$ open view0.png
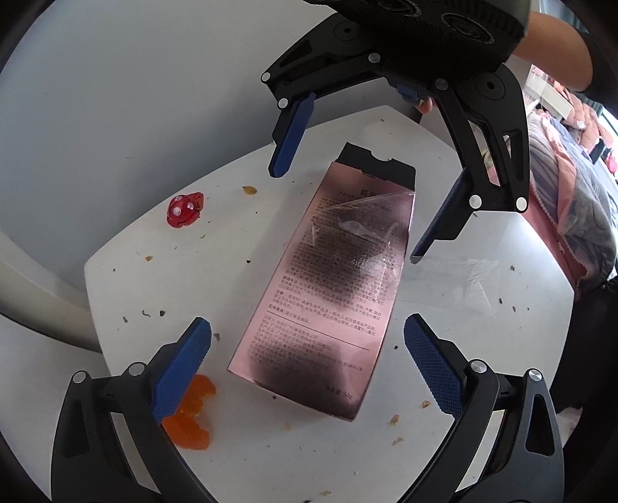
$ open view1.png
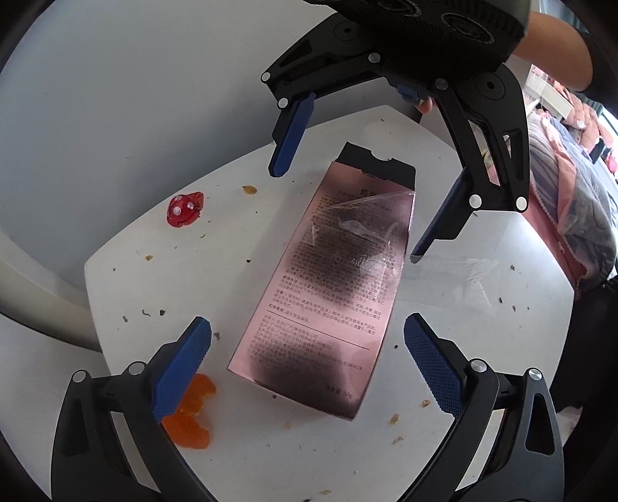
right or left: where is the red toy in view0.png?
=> Left.
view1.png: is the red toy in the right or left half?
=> Left.
